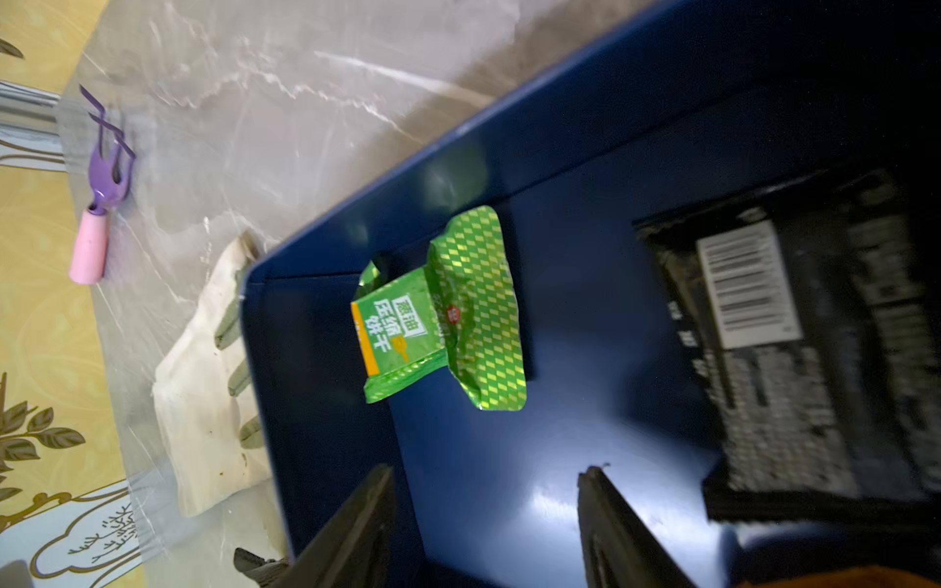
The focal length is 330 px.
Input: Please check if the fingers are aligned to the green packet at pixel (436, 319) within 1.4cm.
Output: No
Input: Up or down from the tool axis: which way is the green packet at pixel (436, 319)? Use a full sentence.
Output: For pointing at the green packet at pixel (436, 319), the required vertical shift in the gripper's own frame is up.
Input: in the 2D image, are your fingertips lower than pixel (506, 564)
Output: No.
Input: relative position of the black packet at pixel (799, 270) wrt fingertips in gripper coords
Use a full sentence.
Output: The three-part move needed to put the fingertips on the black packet at pixel (799, 270) is 7.4cm right, 5.8cm up and 0.9cm forward.
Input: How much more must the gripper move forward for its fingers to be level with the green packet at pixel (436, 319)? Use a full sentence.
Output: Only counting the approach direction, the green packet at pixel (436, 319) is forward of the fingertip plane by 4.3cm.
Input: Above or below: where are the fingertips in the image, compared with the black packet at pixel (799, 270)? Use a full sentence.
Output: In the image, the fingertips are below the black packet at pixel (799, 270).
